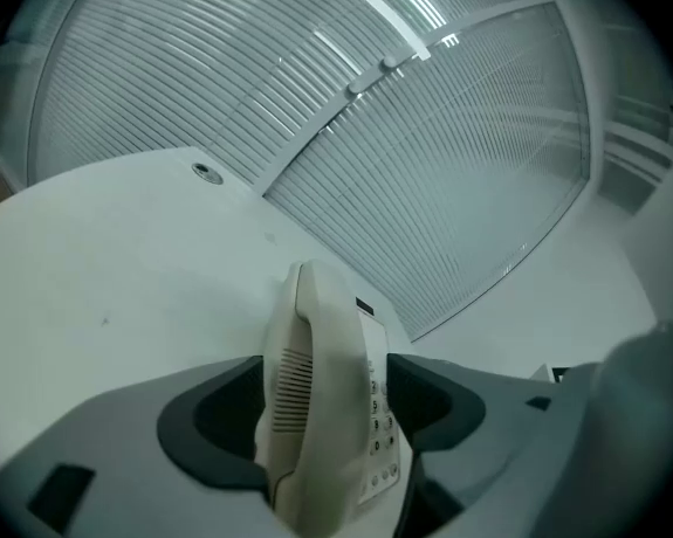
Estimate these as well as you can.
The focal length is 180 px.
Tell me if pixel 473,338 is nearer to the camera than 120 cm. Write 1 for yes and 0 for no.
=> 1
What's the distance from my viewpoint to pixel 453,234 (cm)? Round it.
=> 59 cm
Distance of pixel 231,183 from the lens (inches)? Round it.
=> 12 in
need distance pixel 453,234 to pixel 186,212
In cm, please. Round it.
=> 76 cm
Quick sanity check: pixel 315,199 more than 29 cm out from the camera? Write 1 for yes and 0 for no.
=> 1
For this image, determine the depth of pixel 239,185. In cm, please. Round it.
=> 34 cm
